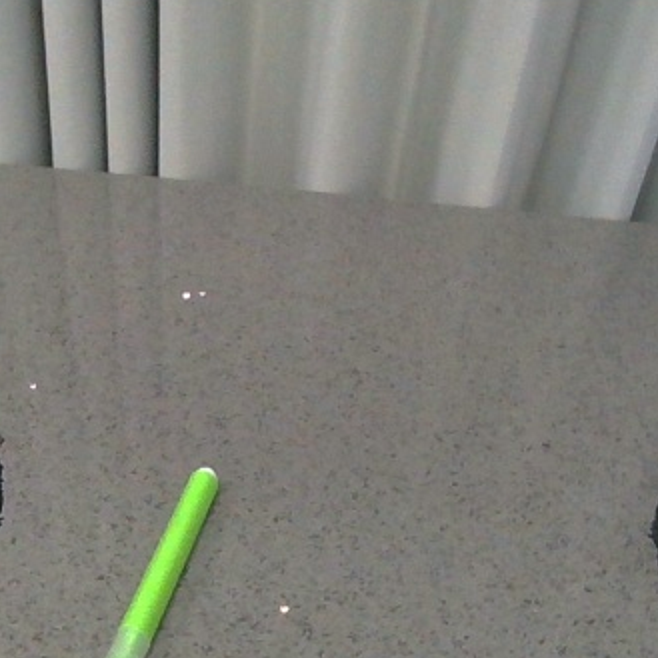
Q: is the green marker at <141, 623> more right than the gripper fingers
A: No.
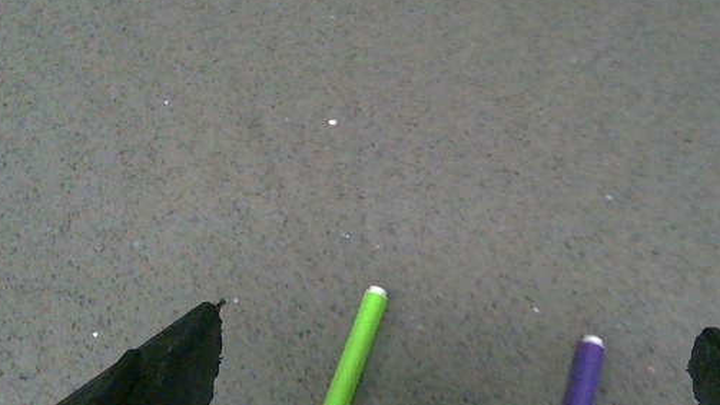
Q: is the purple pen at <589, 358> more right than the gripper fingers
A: Yes.
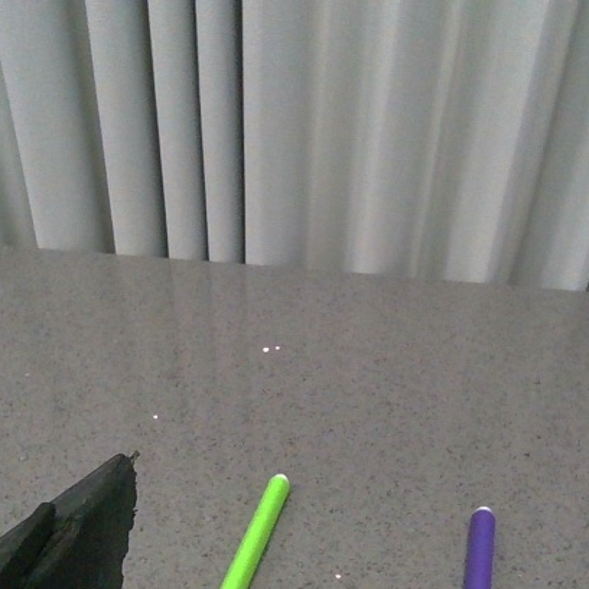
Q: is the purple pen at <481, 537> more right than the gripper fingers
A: Yes.
